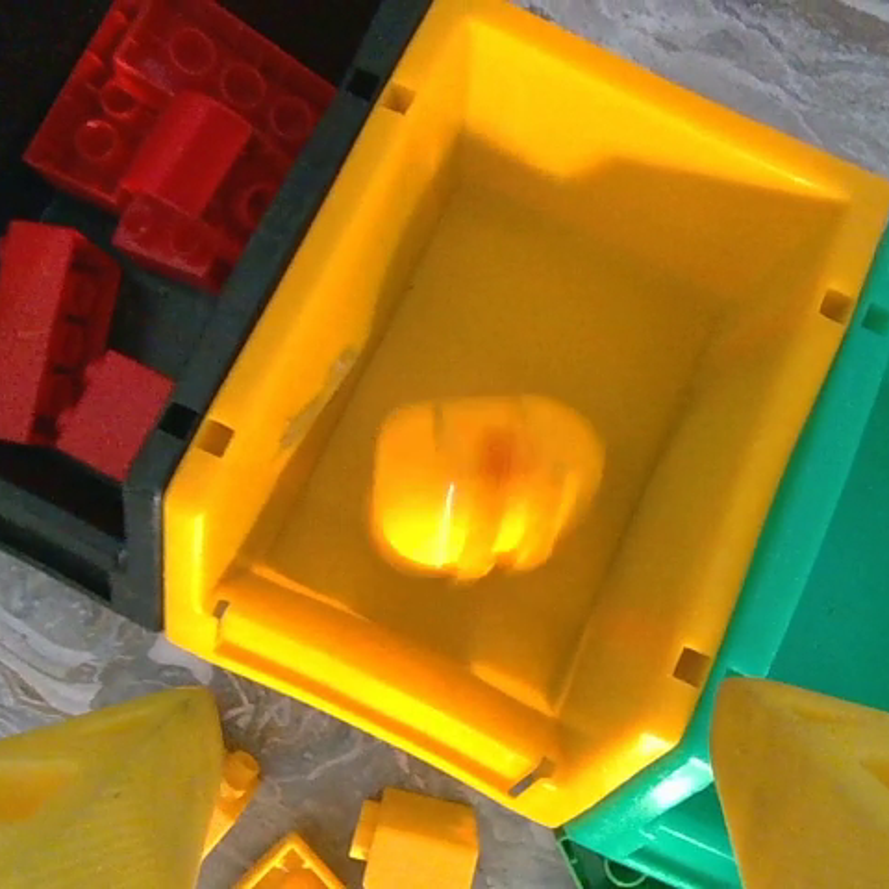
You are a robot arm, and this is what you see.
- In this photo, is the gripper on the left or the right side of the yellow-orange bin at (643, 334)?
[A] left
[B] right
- [A]
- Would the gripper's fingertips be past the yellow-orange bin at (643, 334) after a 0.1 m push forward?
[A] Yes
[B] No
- [B]
